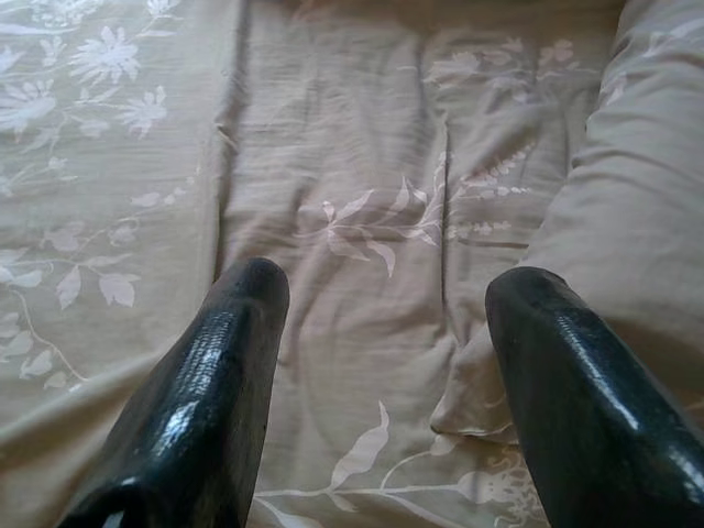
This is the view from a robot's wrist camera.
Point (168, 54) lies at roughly 51.6 cm from the camera.
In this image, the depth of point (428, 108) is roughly 47.9 cm.
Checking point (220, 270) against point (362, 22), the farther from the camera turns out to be point (362, 22).
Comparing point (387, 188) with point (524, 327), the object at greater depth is point (387, 188).
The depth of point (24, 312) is 37.3 cm.
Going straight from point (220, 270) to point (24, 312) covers 16.6 cm.
